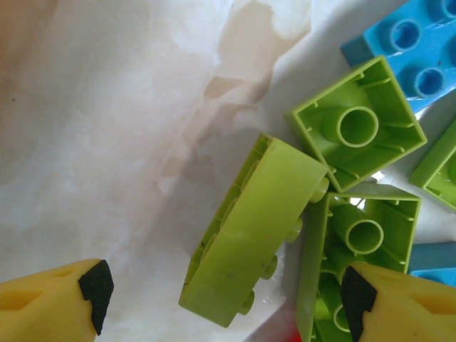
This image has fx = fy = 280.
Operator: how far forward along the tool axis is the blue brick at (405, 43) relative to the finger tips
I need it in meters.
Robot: Ignoring sideways offset, the blue brick at (405, 43) is ahead of the fingertips along the gripper's axis by 0.026 meters.
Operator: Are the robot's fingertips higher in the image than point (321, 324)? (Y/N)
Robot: Y.
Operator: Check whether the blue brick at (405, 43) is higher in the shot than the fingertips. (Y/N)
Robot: Y.
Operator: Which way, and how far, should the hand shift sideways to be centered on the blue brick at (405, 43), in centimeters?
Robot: To be in line with the blue brick at (405, 43), the fingertips should slide 5.5 centimeters right.
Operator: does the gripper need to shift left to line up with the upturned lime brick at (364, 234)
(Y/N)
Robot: N.
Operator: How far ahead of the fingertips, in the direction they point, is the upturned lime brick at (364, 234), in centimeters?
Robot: Along the tool axis, the upturned lime brick at (364, 234) sits beyond the tool tip by 1.3 centimeters.
